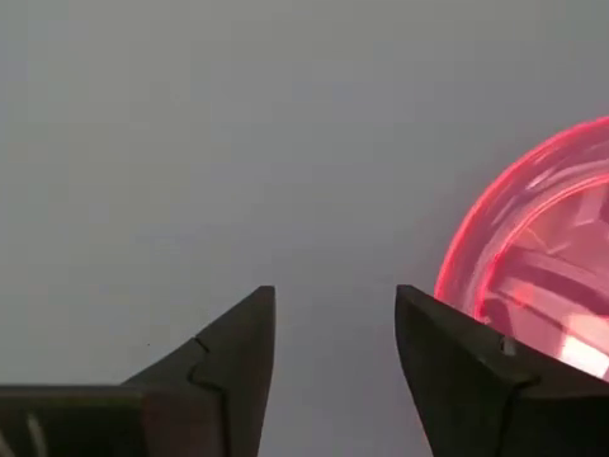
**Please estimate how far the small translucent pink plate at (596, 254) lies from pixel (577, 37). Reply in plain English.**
The distance separating the small translucent pink plate at (596, 254) and pixel (577, 37) is roughly 8 centimetres.

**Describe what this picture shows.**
Two dark gripper fingers reach in from the bottom over a plain grey surface, with part of a round, see-through pink dish on the right.

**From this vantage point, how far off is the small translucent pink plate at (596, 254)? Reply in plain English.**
The small translucent pink plate at (596, 254) appears at a camera distance of 13 centimetres.

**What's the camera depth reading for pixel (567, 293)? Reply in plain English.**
From the lens, pixel (567, 293) is about 13 centimetres away.

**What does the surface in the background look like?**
It is a plain, smooth grey surface.

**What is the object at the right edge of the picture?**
It is a round, translucent pink item that looks like a plate or shallow dish, partly cut off by the edge.

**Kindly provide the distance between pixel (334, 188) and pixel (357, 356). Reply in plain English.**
The distance of pixel (334, 188) from pixel (357, 356) is about 6 centimetres.

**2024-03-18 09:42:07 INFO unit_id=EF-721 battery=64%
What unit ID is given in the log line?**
The unit ID is EF-721.

